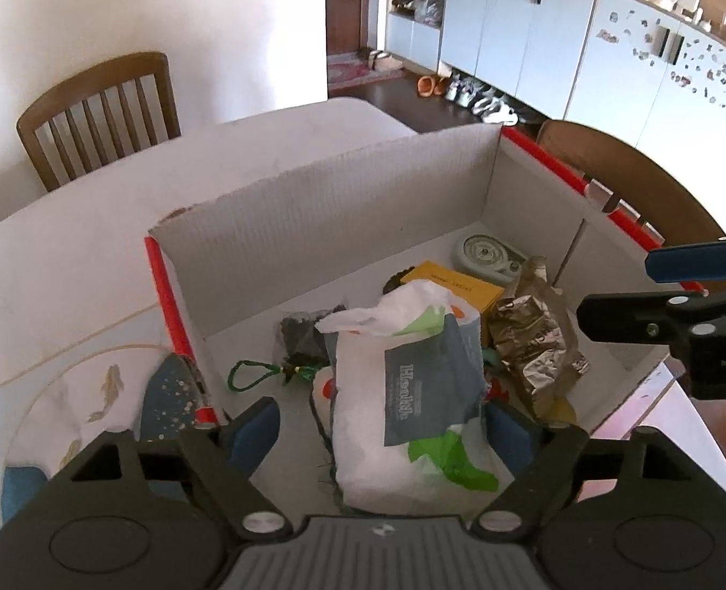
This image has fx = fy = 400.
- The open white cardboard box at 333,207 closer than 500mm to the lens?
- Yes.
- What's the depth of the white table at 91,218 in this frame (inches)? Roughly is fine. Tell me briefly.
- Relative to the camera, the white table at 91,218 sits at a depth of 15in.
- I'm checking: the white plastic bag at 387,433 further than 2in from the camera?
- Yes.
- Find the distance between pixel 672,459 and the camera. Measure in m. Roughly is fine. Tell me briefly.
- Pixel 672,459 has a depth from the camera of 0.07m.
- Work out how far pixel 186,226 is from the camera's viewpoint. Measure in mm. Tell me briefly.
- Pixel 186,226 appears at a camera distance of 223mm.
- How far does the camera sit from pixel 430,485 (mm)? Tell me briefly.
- In camera coordinates, pixel 430,485 has a depth of 114mm.
